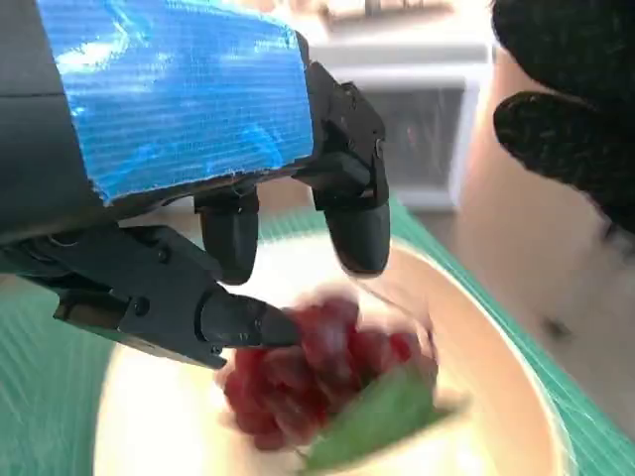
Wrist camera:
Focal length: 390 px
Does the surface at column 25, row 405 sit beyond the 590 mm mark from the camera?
no
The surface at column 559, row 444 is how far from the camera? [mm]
Approximately 193 mm.
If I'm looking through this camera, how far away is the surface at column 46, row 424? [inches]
The camera is 10.5 in from the surface at column 46, row 424.
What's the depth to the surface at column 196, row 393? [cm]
Maybe 26.1 cm.
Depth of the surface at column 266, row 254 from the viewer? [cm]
About 32.6 cm.
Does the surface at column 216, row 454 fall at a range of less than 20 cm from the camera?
no
